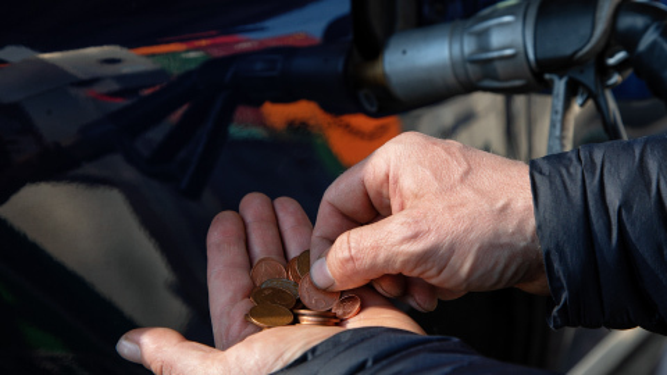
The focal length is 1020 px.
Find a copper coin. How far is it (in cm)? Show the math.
Location: (273, 297)
Endpoints: (250, 295), (295, 300)
Size in pixels = √((295 - 250)² + (300 - 295)²) = 45 px
Actual size ≈ 2.1 cm
Distance = focal length · actual size / size in pixels = 1020 · 2.1 / 45 = 47.6 cm
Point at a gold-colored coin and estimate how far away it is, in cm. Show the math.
Location: (270, 315)
Endpoints: (248, 314), (293, 317)
Size in pixels = √((293 - 248)² + (317 - 314)²) = 45 px
Actual size ≈ 2.1 cm
Distance = focal length · actual size / size in pixels = 1020 · 2.1 / 45 = 47.6 cm
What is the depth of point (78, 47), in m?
0.464
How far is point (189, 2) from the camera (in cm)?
50.3
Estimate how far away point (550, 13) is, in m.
0.591
